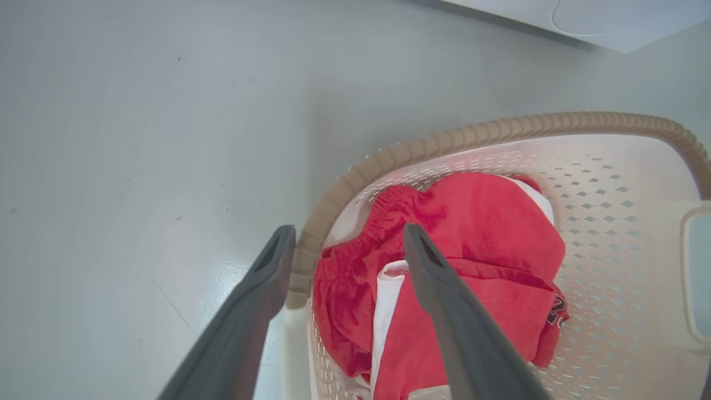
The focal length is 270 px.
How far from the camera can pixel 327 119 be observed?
257 mm

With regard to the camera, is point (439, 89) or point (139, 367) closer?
point (139, 367)

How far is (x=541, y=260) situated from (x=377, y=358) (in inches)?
5.61

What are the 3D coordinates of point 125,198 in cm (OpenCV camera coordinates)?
(-18.5, 0.5, 21.6)

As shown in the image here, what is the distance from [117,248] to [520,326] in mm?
318

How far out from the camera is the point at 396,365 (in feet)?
0.590

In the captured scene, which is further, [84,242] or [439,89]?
[439,89]

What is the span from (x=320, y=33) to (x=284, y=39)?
0.116ft

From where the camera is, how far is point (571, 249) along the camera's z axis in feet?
0.801

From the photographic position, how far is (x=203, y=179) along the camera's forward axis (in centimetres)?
23.2

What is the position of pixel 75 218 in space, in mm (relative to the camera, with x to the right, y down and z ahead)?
(-220, 20, 207)

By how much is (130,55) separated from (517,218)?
341 mm

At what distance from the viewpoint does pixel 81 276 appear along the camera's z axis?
20.5 centimetres

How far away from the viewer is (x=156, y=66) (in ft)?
0.745

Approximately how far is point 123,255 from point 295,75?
0.211 metres

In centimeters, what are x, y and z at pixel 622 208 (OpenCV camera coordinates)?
(21.2, 1.3, 20.2)

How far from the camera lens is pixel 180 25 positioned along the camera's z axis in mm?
232

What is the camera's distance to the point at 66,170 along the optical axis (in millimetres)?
207

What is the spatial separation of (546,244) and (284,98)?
9.90 inches

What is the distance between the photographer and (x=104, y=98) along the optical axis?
0.710ft
